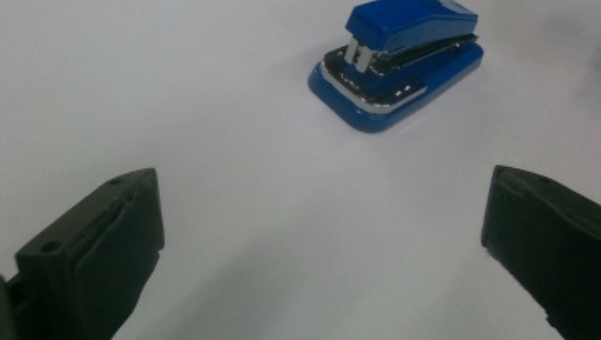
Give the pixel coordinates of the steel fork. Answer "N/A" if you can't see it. N/A
Locate the stapler with one point. Answer "N/A" if you can't see it. (395, 60)
